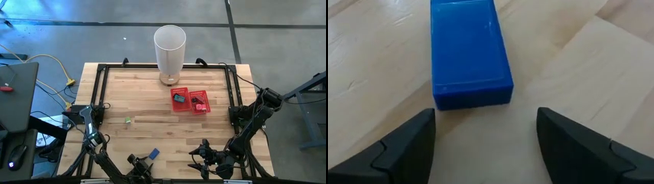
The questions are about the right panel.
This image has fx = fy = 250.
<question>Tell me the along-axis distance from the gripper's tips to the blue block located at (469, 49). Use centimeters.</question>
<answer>I'd say 1.5 cm.</answer>
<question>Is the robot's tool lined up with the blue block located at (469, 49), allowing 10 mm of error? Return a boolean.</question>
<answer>False</answer>
